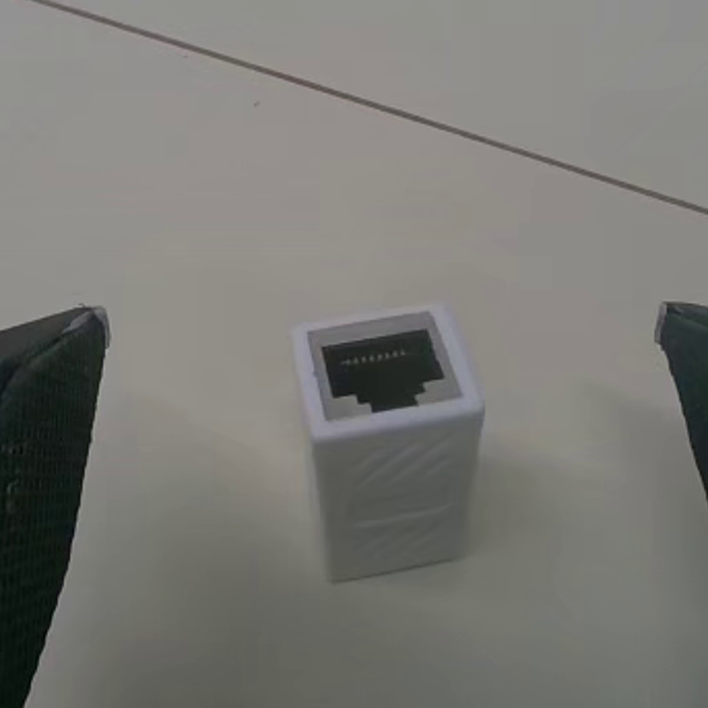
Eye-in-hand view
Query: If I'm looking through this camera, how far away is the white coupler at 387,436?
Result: Approximately 3.7 in.
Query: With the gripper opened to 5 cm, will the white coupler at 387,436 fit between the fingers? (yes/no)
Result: Yes.
